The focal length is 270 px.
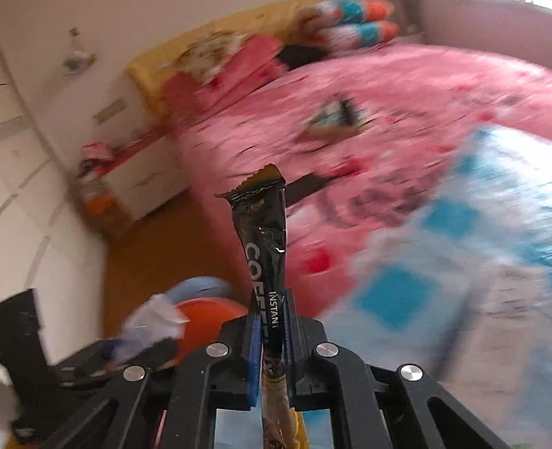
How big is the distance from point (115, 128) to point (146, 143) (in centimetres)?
40.2

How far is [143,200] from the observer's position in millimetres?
1631

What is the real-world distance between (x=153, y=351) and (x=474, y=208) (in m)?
0.33

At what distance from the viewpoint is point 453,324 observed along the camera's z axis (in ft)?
0.54

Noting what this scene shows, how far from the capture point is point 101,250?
1.61m

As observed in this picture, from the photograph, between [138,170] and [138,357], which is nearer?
[138,357]

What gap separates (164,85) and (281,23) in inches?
40.92

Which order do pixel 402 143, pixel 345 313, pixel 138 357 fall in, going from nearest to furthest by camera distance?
pixel 138 357
pixel 345 313
pixel 402 143

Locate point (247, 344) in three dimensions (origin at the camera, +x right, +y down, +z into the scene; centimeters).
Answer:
(-0.9, 3.8, 8.0)

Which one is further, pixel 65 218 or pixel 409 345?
pixel 65 218

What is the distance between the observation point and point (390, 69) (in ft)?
3.30

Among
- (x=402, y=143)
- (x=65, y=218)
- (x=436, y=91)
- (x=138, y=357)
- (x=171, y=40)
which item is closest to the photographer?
(x=138, y=357)

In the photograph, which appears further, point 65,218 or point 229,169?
point 65,218

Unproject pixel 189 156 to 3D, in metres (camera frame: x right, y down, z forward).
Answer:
(-0.357, -0.280, 1.057)

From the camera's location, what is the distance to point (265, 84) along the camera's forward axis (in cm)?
146.0

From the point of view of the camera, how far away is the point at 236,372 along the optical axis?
0.232 feet

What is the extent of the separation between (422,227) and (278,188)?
20.1cm

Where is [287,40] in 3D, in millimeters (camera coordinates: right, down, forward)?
(88, -1439, 1761)

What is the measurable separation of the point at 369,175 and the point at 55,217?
1.66 meters

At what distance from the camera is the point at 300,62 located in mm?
1580

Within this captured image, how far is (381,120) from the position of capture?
653 mm

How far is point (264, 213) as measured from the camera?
0.361 feet

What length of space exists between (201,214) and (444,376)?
5.050 ft
